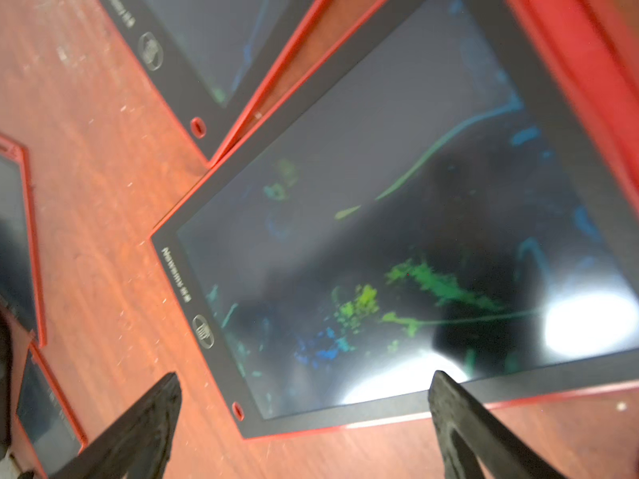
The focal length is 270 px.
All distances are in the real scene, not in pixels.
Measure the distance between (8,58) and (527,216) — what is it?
0.39 m

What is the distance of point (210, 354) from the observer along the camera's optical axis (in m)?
0.17

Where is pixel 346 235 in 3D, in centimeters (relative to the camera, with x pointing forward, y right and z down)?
(11.9, 1.1, -0.2)

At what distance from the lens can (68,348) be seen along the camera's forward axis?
276 millimetres

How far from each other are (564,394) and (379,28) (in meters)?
0.14

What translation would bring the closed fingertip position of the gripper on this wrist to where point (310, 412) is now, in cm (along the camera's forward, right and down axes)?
(4.9, -0.2, 3.7)

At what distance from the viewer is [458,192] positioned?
9.7cm

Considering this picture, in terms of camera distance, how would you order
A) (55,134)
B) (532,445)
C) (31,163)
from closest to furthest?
(532,445) < (55,134) < (31,163)

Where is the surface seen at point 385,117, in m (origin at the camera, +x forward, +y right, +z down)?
(0.104, 0.025, -0.044)

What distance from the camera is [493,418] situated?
0.242ft

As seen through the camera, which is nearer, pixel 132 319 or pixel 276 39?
pixel 276 39

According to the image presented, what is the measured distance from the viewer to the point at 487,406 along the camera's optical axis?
0.11 metres

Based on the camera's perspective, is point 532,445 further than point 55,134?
No

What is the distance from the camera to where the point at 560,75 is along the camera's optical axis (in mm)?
80

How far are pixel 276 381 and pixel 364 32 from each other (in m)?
0.16

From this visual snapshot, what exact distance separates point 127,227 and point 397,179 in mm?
190

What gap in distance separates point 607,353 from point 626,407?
0.02 metres

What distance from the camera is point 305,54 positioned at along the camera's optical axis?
0.11 metres

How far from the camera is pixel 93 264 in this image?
0.22m

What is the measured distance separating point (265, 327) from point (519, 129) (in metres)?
0.14

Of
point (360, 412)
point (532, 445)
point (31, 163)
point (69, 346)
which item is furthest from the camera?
point (69, 346)

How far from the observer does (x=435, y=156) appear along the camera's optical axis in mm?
99

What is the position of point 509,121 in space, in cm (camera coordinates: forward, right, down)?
(8.8, 6.1, -3.5)

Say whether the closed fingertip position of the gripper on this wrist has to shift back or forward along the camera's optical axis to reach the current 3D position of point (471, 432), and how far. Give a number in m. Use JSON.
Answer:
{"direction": "back", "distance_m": 0.021}

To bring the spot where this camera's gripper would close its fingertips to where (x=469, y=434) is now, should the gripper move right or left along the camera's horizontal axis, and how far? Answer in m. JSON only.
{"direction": "right", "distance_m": 0.044}

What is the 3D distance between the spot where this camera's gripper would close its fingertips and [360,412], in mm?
51

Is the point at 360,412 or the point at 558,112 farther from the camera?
the point at 360,412
